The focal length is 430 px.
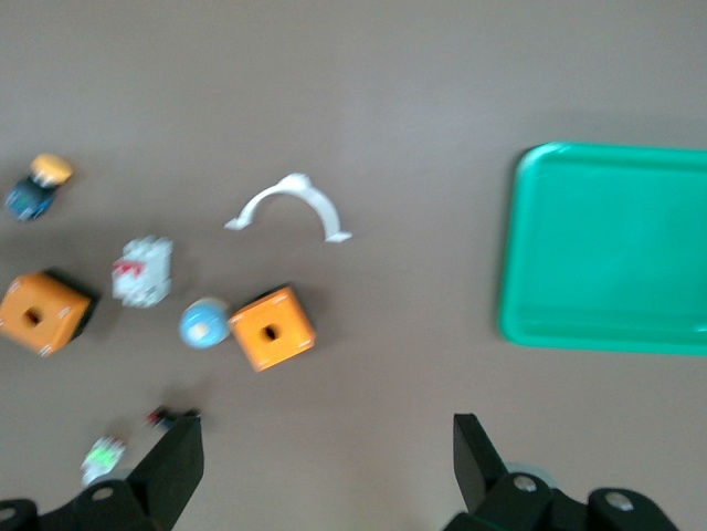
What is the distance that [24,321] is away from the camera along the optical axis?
52.5cm

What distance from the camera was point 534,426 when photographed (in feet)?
2.059

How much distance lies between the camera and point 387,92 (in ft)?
1.735

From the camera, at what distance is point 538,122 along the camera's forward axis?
0.535 m

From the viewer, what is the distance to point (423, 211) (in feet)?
1.840

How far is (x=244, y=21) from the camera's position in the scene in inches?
20.18

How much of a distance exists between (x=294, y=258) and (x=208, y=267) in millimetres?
118

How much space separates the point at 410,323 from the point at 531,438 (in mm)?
260

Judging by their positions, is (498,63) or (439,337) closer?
(498,63)

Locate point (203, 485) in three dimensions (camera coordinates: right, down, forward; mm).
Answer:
(-235, 336, 654)

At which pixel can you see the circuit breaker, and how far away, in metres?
(144,270), 0.510 metres

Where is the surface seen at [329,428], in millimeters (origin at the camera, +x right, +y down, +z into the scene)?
(-39, 238, 631)

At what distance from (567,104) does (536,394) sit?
39.7cm

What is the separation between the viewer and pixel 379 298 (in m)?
0.587

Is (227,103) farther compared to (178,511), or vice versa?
(227,103)

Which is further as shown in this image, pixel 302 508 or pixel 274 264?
pixel 302 508

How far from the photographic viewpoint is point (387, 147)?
54.3 cm

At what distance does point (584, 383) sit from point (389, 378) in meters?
0.282
